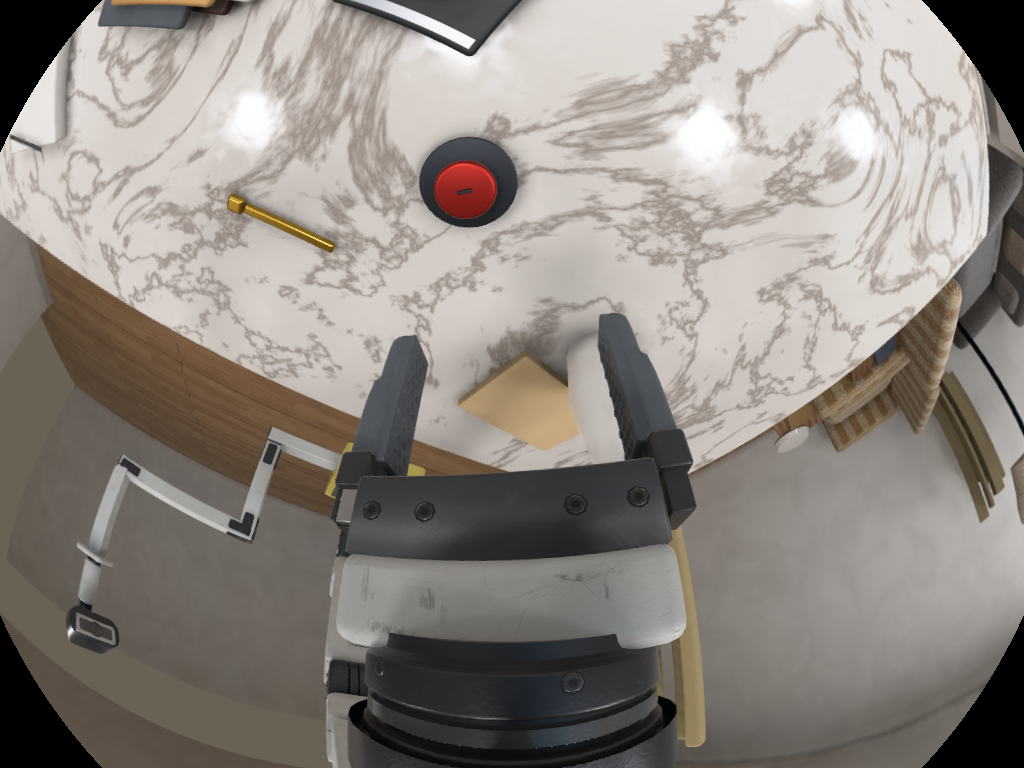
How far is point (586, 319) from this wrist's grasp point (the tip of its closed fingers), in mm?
337

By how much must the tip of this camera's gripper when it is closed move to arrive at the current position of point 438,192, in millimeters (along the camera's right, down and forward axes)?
(-68, -162, 148)

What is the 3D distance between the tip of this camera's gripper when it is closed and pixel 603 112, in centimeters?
28.3

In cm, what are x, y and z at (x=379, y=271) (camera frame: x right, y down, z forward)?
(-16.4, -13.9, 38.1)

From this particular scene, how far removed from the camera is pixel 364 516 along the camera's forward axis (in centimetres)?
6.7

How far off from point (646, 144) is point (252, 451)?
383.4cm

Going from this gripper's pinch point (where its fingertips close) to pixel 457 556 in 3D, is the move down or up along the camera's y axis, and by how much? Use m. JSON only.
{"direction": "down", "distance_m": 0.051}

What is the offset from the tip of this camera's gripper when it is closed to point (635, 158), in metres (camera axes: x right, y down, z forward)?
(0.128, -0.214, 0.148)

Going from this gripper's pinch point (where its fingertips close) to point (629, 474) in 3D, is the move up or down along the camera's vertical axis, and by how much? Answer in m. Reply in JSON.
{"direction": "down", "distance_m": 0.036}

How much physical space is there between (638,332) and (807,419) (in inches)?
81.19

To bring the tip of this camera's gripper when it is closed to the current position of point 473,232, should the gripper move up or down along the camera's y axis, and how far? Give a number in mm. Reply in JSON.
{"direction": "up", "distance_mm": 151}

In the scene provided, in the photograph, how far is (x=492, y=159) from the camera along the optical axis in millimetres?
276

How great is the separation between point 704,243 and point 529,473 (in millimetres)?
409

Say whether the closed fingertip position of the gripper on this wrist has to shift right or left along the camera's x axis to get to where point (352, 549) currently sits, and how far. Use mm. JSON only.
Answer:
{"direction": "left", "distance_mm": 33}

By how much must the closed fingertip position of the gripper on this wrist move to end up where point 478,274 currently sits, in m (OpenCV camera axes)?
(-0.039, -0.114, 0.261)

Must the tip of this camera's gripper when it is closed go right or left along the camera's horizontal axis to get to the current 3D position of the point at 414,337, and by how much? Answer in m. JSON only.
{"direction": "left", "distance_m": 0.036}

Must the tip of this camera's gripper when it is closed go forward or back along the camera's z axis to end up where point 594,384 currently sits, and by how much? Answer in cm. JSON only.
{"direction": "forward", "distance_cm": 25.7}

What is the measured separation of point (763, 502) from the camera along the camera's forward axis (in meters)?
2.26

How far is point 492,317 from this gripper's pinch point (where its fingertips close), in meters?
0.32

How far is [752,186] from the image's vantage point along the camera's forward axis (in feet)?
0.91
